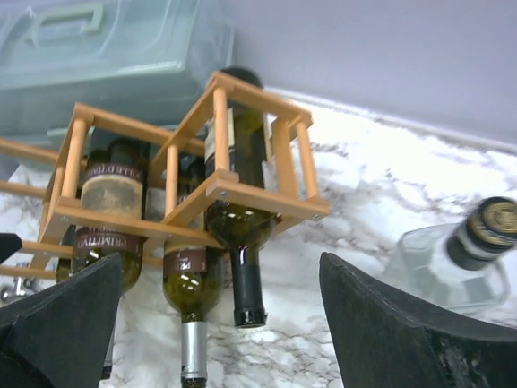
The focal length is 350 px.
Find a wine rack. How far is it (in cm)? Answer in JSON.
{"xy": [64, 211], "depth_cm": 31.5}
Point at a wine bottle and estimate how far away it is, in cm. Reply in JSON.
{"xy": [117, 162], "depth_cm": 40.0}
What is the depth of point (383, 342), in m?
0.088
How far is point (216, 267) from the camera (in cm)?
41.8
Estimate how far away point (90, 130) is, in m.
0.416
